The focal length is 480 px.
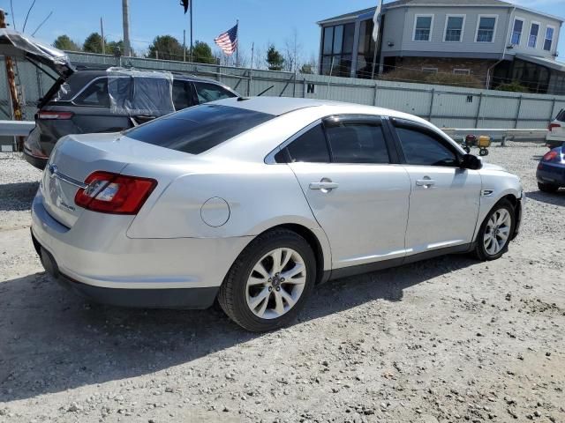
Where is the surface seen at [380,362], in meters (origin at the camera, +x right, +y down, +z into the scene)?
(0.65, 1.00, 3.16)

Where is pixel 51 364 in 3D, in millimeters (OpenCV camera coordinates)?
(-1384, 919, 2865)

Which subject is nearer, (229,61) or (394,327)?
(394,327)

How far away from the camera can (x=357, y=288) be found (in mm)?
4344

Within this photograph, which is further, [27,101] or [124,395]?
[27,101]

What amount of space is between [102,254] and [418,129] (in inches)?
117

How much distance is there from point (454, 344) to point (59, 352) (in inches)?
106

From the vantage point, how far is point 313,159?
3514 mm

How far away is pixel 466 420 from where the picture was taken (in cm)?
266

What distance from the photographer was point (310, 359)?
124 inches

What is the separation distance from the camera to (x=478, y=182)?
4.70m

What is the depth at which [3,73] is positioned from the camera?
1125 cm

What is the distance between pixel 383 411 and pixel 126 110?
5701 mm

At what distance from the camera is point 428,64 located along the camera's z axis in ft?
115

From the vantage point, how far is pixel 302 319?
12.1 ft

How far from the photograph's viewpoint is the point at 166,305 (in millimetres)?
2939

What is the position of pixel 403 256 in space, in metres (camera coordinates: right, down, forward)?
(1.04, 0.39, 4.14)

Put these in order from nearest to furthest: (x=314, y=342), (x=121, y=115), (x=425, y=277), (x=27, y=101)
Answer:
(x=314, y=342) < (x=425, y=277) < (x=121, y=115) < (x=27, y=101)

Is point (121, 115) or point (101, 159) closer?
point (101, 159)

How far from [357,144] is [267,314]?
1529 mm

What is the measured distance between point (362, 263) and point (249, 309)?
1098 millimetres

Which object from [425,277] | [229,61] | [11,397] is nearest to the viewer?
[11,397]

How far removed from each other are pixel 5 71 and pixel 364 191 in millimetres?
10812
